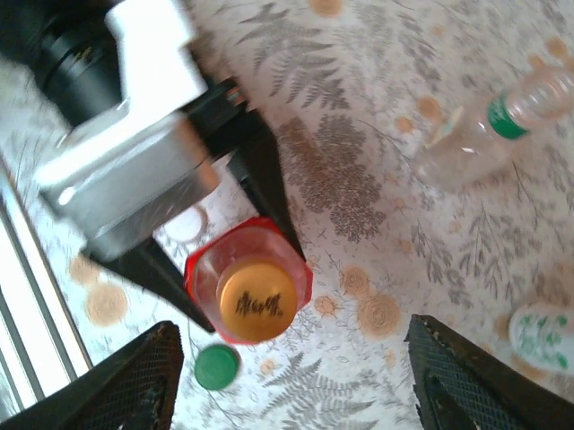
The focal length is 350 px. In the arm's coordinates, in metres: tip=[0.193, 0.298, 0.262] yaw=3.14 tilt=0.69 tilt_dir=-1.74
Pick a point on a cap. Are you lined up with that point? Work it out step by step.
Cap: pixel (257, 304)
Where the gripper would land if lowered vertically: (283, 324)
Gap right in the picture ≈ -0.009 m
Gap up in the picture ≈ 0.008 m
Picture right, in the arm's axes = (cos(yaw), sin(yaw)) = (cos(3.14), sin(3.14)) = (-1.000, 0.002)
Picture up, in the arm's axes = (-sin(yaw), cos(yaw)) = (-0.002, -1.000)
Move = gap right · picture right + gap up · picture up = -0.009 · (-1.000, 0.002) + 0.008 · (-0.002, -1.000) = (0.009, -0.008) m
Goal = tip + move = (0.193, 0.298) + (0.009, -0.008) = (0.202, 0.290) m
Distance to move = √(0.009² + (-0.008)²) = 0.012 m
Lined up (within 0.02 m)? 0.012 < 0.02, so yes
